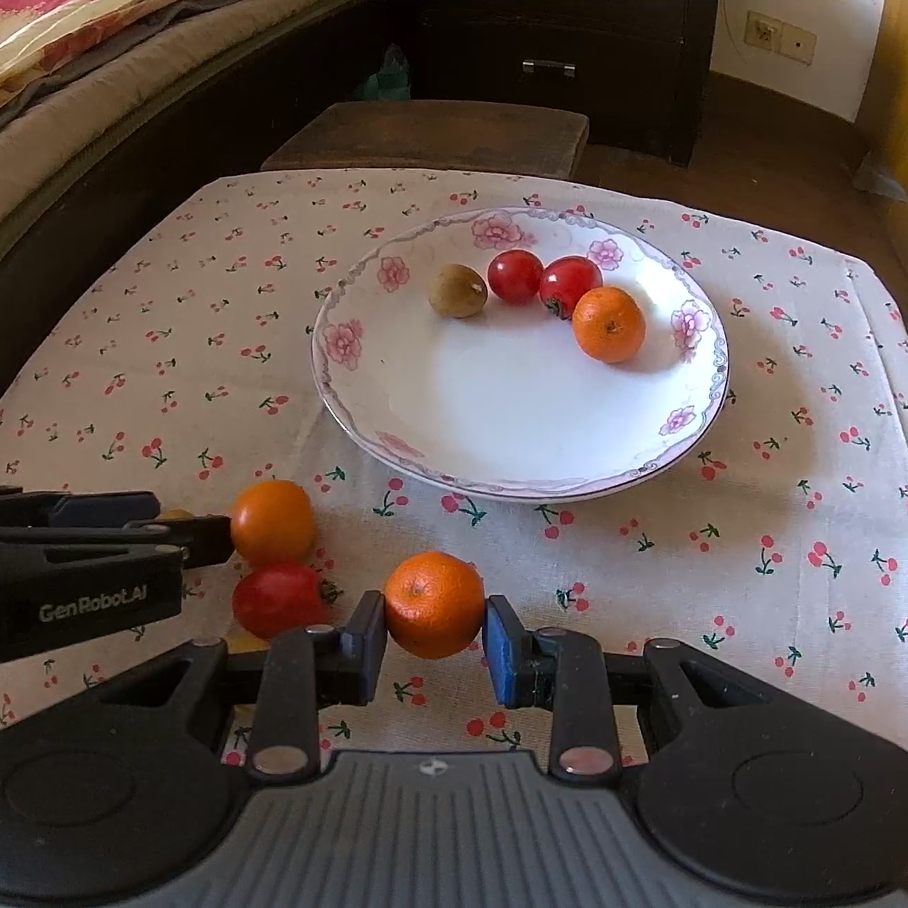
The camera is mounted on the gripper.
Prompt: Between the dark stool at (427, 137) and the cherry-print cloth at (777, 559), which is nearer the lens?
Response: the cherry-print cloth

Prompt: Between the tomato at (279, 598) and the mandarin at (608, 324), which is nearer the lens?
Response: the tomato

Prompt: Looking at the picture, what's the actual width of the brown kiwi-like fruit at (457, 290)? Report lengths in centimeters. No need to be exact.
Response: 3 centimeters

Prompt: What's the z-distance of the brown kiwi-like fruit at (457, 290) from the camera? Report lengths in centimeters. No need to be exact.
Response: 24 centimeters

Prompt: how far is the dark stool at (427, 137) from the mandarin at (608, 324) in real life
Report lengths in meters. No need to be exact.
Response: 0.30 meters

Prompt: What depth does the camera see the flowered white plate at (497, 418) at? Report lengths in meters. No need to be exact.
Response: 0.22 meters

